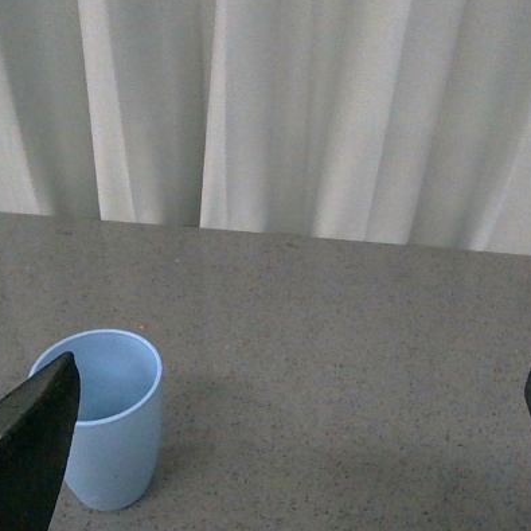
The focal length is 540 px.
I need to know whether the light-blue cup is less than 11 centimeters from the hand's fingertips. No
